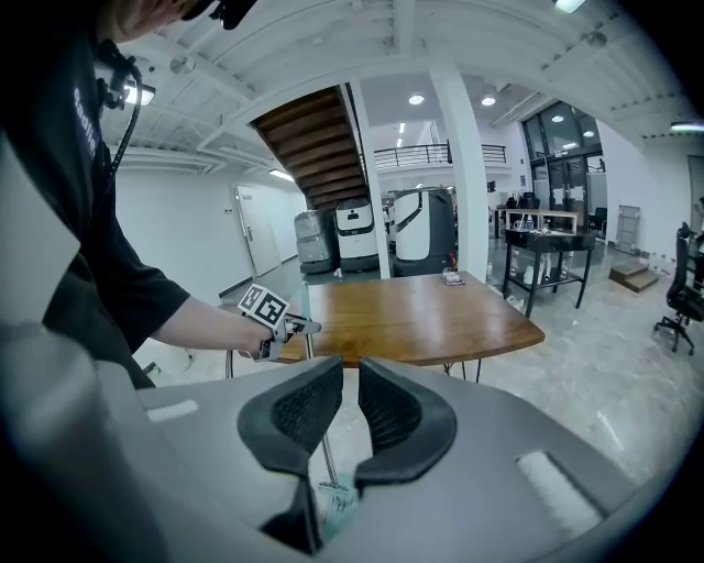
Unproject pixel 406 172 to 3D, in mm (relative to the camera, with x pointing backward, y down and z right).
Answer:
(-5990, -4165, 2199)

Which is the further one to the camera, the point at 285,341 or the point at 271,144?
the point at 271,144

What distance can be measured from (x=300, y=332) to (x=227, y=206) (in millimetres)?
3511

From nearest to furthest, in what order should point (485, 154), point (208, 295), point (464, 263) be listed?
point (464, 263) < point (208, 295) < point (485, 154)

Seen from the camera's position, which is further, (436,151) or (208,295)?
(436,151)

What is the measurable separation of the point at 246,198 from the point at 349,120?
263.4cm

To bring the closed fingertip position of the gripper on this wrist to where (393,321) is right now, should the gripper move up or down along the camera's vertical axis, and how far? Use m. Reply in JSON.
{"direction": "down", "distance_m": 0.113}

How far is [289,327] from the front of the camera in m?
0.363

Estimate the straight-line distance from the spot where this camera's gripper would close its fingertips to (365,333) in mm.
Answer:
441

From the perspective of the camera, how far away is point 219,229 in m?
2.469

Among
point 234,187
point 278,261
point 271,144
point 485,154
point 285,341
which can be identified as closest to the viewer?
point 285,341

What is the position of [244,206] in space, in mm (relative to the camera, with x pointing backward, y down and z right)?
(-3017, -1438, -2285)

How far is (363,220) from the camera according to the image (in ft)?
7.557

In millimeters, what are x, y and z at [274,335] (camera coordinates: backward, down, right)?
(-320, 131, -165)

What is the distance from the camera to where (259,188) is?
11.202 ft

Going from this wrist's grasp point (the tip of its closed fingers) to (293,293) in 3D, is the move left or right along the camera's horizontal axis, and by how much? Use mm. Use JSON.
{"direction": "left", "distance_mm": 804}

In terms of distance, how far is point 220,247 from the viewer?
8.184 feet

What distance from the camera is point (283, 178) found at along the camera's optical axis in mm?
4394

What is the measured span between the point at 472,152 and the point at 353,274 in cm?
203.8

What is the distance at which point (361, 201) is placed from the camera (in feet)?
7.577

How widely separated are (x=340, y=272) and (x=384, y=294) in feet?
5.058

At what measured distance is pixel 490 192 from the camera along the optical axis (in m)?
4.758

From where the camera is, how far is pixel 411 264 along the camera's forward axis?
1.892 m

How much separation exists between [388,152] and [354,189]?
460.2cm

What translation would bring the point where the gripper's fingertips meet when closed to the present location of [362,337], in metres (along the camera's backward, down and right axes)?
(-0.400, 0.147, 0.038)

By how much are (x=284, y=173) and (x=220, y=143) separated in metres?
1.790
